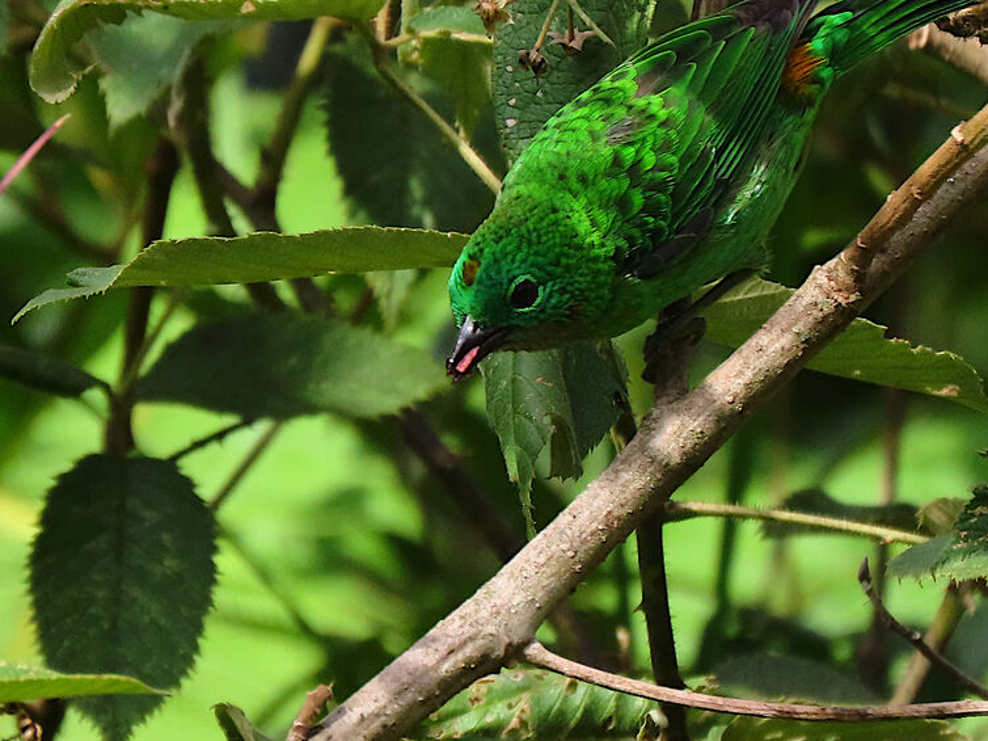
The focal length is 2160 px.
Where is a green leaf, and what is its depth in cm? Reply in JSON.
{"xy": [260, 260], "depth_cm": 40.7}
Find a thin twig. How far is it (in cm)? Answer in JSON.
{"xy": [832, 712], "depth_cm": 37.7}
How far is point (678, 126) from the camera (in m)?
0.492
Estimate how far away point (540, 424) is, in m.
0.432
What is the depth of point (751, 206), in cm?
49.8
